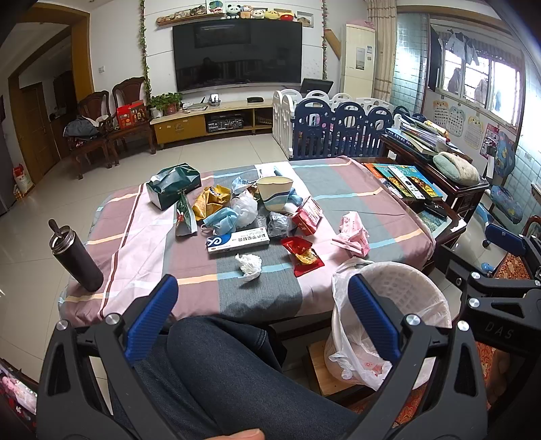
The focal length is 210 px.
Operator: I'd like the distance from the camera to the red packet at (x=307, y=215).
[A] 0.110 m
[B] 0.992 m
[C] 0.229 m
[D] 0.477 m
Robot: D
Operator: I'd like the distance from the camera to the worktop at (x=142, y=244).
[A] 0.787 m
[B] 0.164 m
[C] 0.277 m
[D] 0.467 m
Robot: D
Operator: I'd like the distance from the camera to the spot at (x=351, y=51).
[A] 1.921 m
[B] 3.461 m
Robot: A
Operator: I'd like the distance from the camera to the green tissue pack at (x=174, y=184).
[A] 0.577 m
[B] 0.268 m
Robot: A
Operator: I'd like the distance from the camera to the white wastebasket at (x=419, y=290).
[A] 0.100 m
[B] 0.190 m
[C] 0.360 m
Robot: C
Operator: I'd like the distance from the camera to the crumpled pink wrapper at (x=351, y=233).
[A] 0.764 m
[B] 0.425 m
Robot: B
